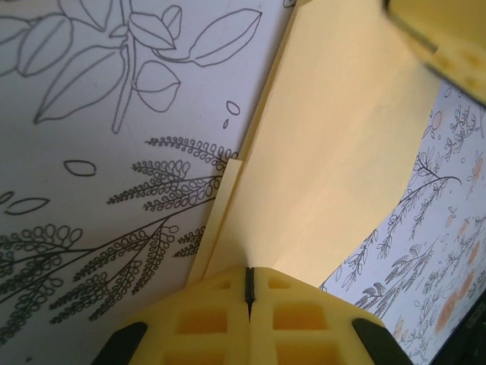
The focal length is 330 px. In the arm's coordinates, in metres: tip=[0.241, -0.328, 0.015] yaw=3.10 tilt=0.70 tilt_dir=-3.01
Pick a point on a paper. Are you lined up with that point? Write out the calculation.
Paper: at (340, 146)
Spot straight below the gripper: (243, 279)
Error right in the image: about 0.041 m
Error up in the image: about 0.033 m
Image right, in the arm's axes = (cos(yaw), sin(yaw)) = (cos(3.10), sin(3.10)) = (-0.999, 0.042)
Image up, in the arm's axes = (-sin(yaw), cos(yaw)) = (-0.042, -0.999)
Move = error right * image right + error up * image up = 0.041 * (-0.999, 0.042) + 0.033 * (-0.042, -0.999) = (-0.042, -0.031) m
Target = tip + move = (0.241, -0.328) + (-0.042, -0.031) = (0.199, -0.359) m
Length of the move = sqrt((-0.042)^2 + (-0.031)^2) = 0.052 m
Lined up (within 0.02 m)? 0.052 >= 0.02, so no
